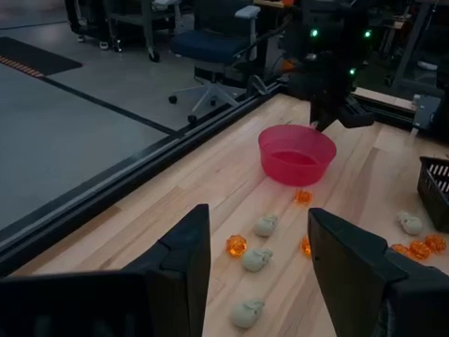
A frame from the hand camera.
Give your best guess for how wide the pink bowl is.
11.1 centimetres

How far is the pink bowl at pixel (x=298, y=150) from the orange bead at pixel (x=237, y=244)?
22.8 centimetres

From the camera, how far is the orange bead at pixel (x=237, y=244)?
33.6 centimetres

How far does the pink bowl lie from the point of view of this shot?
50.6 centimetres

